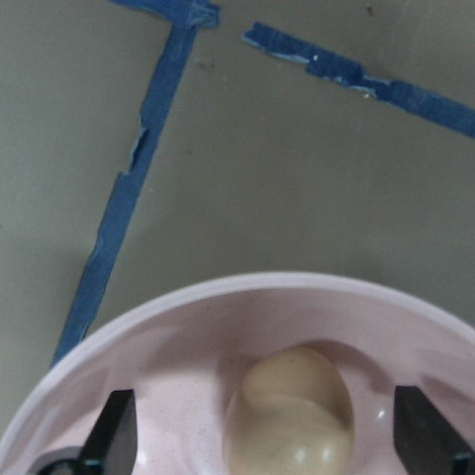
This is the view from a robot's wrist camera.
In which direction and by how much should the end effector translate sideways to align with the pink bowl at (183,335)? Report lengths in inches. Leave out the unit. Use signs: + is right.
-1.1
How far to the left or right of where the gripper is pointing is the brown egg at (288,416)? Report lengths in inches. Leave out the unit. Positive means right.
+0.3
In the wrist image, what vertical offset does the pink bowl at (183,335) have from the end effector's pointing axis? Report lengths in inches. Leave out the unit. Count down as positive.
-0.9
if the hand moves 0.7 in straight ahead, does it still fall short of the pink bowl at (183,335)
nope
What depth would a depth sensor at the camera report for the brown egg at (288,416)? Report lengths in inches. Leave out the unit.
5.6
